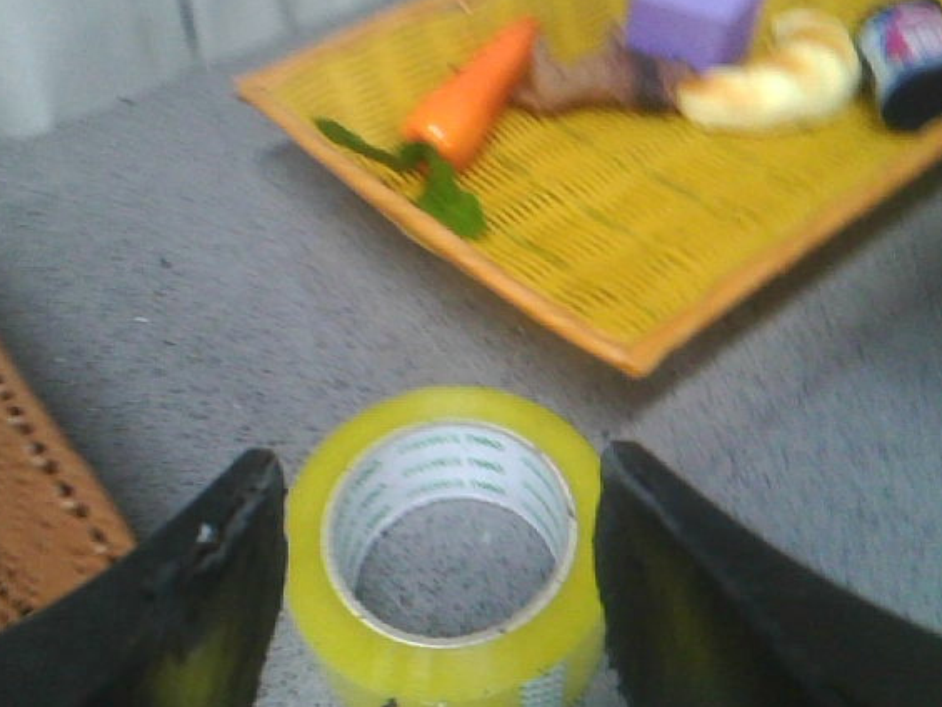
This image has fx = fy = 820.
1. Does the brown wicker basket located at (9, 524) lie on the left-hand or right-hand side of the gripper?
Left
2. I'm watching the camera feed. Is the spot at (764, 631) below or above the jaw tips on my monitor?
Below
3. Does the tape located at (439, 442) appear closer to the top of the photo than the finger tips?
Yes
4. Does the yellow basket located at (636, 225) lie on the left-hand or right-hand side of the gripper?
Right
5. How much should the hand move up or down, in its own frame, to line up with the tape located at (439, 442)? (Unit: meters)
Down by 0.080 m
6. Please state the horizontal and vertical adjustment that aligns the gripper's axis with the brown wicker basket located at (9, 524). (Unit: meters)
Left by 0.150 m, then down by 0.105 m
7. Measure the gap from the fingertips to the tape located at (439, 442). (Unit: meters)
About 0.185 m
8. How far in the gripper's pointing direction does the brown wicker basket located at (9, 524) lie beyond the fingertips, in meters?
About 0.156 m
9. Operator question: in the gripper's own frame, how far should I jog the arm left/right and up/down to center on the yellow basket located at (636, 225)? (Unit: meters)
Right by 0.108 m, then down by 0.037 m
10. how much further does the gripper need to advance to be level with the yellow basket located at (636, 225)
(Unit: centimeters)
About 31.2 cm
